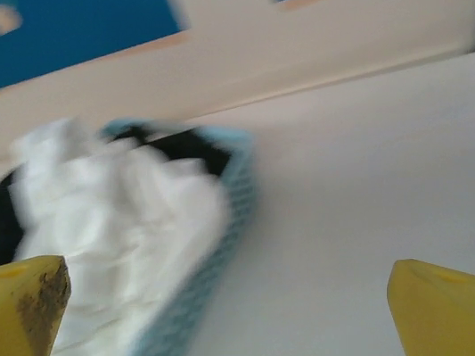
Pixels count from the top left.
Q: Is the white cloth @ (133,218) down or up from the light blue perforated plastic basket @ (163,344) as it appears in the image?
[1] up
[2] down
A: 1
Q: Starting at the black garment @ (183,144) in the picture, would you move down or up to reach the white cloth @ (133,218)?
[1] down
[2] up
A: 1
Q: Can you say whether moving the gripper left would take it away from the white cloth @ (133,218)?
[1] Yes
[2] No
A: 2
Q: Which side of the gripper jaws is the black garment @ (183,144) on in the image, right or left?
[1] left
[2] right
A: 1
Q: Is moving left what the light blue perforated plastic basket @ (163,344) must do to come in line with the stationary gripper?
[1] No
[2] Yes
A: 1
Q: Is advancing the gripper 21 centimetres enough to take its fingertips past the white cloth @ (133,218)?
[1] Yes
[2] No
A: 1
